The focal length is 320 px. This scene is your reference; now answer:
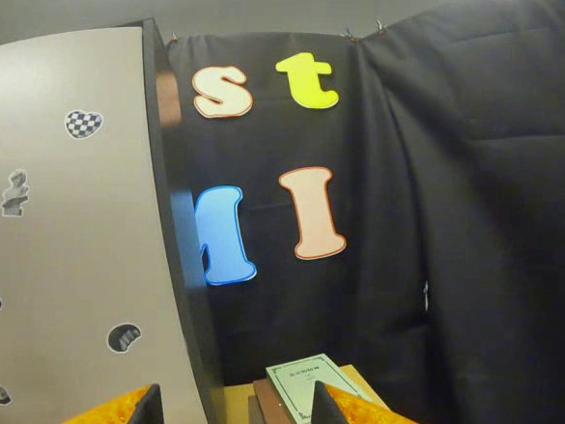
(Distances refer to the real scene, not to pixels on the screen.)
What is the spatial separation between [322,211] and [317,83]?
533 millimetres

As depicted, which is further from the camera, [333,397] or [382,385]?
[382,385]

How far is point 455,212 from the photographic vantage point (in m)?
0.759

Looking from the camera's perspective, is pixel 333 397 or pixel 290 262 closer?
pixel 333 397

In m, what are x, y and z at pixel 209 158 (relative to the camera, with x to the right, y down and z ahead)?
(-0.224, -0.195, 0.947)

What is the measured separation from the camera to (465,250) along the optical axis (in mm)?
731

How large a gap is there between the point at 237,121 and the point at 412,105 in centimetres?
56.4

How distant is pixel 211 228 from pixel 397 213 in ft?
1.890

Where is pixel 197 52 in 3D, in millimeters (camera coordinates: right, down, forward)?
(-278, -688, 987)

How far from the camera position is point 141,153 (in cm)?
37.2

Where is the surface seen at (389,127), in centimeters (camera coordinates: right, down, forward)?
(35.8, -32.7, 95.6)

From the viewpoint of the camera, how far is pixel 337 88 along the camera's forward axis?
1.054m

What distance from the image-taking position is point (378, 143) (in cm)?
97.8

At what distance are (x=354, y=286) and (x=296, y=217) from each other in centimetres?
32.0

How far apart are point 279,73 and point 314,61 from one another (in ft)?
0.524

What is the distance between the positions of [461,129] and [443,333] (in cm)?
63.8

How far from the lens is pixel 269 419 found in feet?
1.746

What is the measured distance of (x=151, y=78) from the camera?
389 mm

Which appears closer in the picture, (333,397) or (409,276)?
(333,397)

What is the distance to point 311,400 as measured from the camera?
548 millimetres

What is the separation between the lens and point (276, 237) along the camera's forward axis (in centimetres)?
95.9
